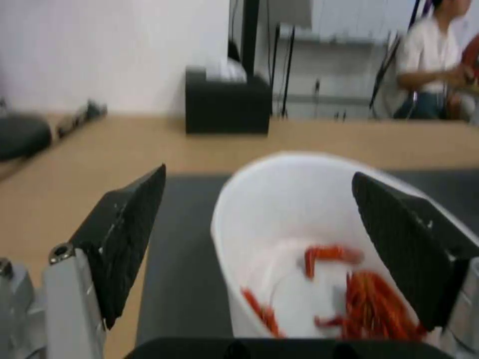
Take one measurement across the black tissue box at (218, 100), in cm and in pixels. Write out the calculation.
Physical span ≈ 20.0 cm
Edge pixels: (185, 100), (271, 101)
Span in the image = sqrt((271 - 185)^2 + (101 - 100)^2) = 86 px
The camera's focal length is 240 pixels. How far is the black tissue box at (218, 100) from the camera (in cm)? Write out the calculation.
Distance from the camera = focal length * physical span / span in the image = 240 * 20.0 / 86 = 55.8 cm
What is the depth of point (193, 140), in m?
0.564
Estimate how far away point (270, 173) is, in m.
0.288
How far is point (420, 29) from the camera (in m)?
1.850
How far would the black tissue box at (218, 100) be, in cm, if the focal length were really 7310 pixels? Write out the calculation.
Distance from the camera = focal length * physical span / span in the image = 7310 * 20.0 / 86 = 1700.0 cm
